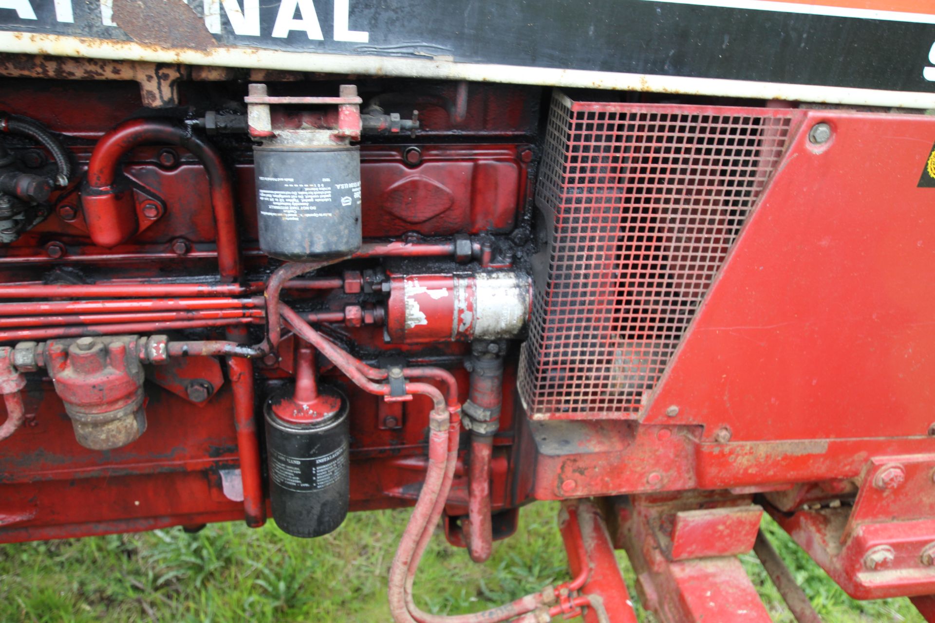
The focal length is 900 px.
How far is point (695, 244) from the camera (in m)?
0.948
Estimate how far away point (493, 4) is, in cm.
83.6
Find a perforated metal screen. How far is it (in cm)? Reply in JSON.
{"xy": [634, 241], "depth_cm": 94.9}
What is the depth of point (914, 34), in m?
0.892
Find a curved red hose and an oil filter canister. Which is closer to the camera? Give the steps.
Curved red hose: at (111, 195), depth ≈ 92.8 cm
Oil filter canister: at (308, 462), depth ≈ 103.4 cm
Depths: 92.8 < 103.4
Answer: curved red hose
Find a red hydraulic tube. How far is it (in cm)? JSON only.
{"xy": [248, 439], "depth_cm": 107.1}
